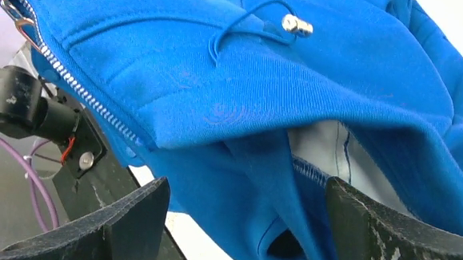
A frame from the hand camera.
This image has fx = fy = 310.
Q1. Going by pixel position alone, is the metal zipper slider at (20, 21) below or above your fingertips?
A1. above

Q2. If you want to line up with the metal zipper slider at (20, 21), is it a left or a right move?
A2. left

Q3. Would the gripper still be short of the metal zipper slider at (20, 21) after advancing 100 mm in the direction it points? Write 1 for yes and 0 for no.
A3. 0

